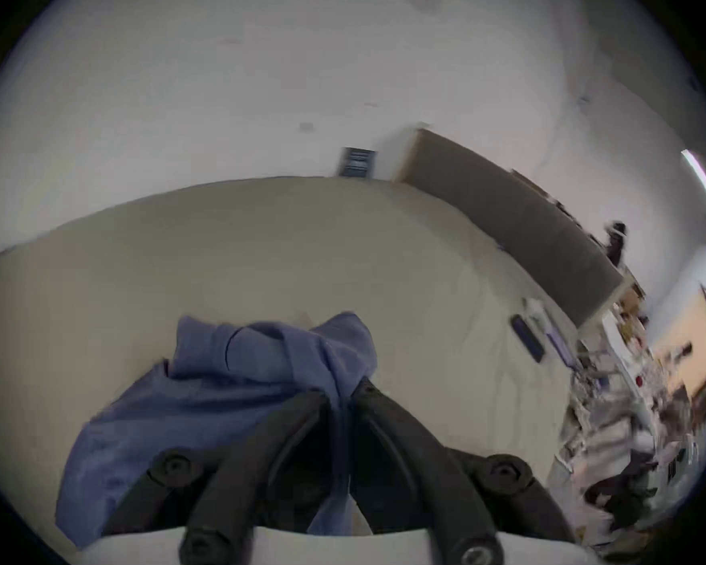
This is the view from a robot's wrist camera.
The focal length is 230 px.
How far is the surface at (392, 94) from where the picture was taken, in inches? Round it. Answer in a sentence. The distance between the lens and the surface at (392, 94) is 31 in.
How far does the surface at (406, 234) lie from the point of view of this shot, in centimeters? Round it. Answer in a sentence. Measured from the camera, the surface at (406, 234) is 65 cm away.
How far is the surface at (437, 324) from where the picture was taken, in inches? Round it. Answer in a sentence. The estimated depth of the surface at (437, 324) from the camera is 17 in.
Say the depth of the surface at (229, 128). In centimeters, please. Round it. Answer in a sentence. The camera is separated from the surface at (229, 128) by 54 cm.
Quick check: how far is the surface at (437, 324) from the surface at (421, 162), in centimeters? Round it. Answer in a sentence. Measured in 3D, the distance from the surface at (437, 324) to the surface at (421, 162) is 88 cm.
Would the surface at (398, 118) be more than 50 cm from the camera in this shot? Yep
